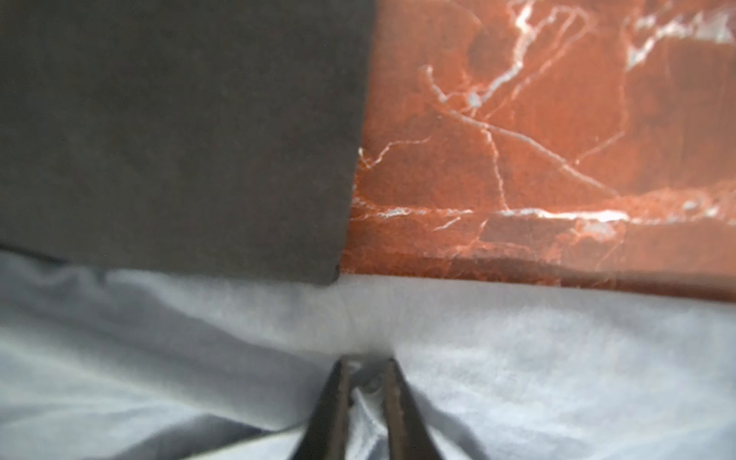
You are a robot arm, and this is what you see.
| distance camera to the point at (165, 367) | 3.1 in |
| camera range to the point at (372, 344) | 3.4 in |
| the point at (397, 43) z-depth | 2.9 in |
